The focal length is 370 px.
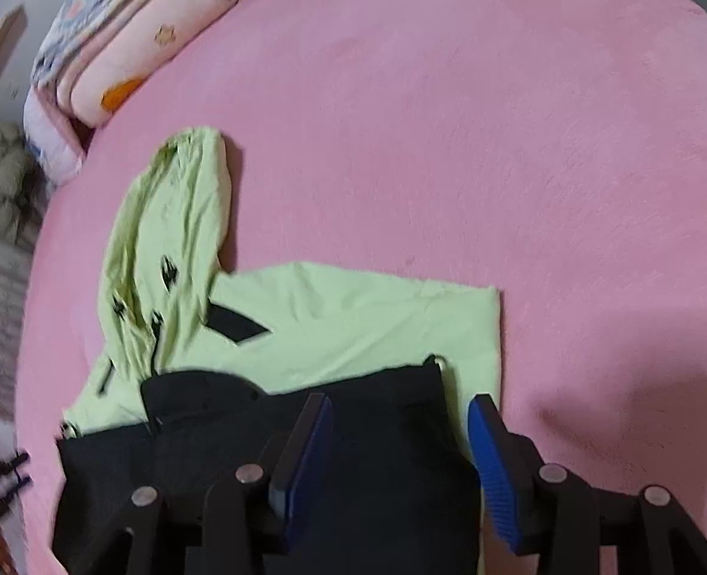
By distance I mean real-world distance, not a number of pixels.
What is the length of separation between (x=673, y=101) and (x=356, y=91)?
0.287 meters

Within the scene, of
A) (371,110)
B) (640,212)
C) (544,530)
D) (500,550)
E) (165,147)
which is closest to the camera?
(544,530)

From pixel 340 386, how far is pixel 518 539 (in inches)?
6.14

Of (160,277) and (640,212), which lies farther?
(160,277)

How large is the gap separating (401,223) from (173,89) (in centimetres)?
72.2

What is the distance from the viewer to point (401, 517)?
16.2cm

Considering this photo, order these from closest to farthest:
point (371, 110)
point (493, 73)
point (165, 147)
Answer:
point (493, 73)
point (371, 110)
point (165, 147)

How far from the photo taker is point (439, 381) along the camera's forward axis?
0.184 meters

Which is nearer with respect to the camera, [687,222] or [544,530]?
[544,530]

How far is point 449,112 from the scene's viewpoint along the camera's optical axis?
0.262 meters

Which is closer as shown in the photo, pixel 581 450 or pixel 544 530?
pixel 544 530

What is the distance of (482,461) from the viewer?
3.49 inches

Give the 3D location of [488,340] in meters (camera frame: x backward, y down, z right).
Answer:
(-0.183, 0.028, 0.071)

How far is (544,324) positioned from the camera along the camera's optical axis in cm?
17.7

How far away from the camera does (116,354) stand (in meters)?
0.365

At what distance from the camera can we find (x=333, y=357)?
0.231m

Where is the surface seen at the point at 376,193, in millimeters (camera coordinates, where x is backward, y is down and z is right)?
(-268, -70, 16)

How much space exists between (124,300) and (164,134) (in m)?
0.351

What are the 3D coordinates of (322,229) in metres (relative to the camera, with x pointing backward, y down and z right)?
(-0.281, -0.045, -0.024)

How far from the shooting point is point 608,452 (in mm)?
136

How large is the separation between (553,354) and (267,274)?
213 millimetres

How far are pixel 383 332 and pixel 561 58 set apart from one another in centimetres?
27.0

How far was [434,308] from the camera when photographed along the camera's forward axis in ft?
0.688
